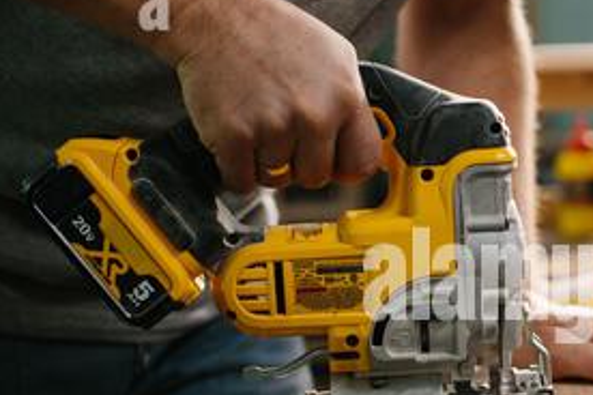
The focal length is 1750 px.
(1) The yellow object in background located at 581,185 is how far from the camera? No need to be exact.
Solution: About 205 cm.
